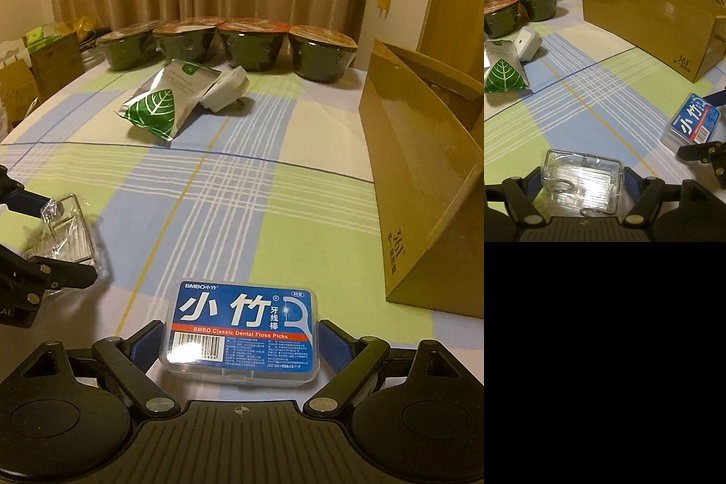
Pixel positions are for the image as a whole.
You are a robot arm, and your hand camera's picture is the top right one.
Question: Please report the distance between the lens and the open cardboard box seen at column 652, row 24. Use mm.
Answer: About 271 mm

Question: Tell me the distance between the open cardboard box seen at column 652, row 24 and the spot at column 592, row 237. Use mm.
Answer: About 322 mm

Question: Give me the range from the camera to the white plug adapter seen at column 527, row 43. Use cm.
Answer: About 26.5 cm

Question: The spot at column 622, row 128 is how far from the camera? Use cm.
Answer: About 21.4 cm

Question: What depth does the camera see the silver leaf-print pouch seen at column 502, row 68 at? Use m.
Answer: About 0.222 m

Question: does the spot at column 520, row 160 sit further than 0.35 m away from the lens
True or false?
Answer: False

